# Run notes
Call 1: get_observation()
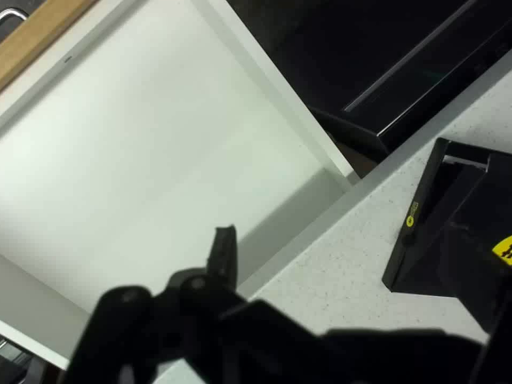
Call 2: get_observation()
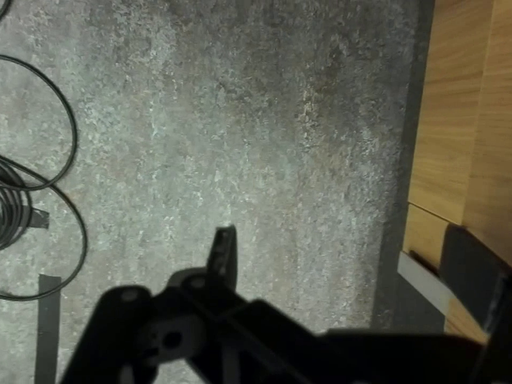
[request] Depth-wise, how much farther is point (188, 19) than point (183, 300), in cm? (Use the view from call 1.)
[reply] 31.9 centimeters
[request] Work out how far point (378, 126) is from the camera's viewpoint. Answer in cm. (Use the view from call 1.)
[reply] 46.6 centimeters
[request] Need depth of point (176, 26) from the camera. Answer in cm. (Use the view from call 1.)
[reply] 43.0 centimeters
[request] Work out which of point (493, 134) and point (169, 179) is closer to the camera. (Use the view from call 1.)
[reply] point (493, 134)
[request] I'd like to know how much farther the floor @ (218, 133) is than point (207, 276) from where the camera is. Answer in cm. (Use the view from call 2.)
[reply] 74.5 centimeters
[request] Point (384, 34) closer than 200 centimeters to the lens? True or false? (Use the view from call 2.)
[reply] true
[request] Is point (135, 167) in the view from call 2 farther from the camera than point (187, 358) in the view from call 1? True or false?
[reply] true
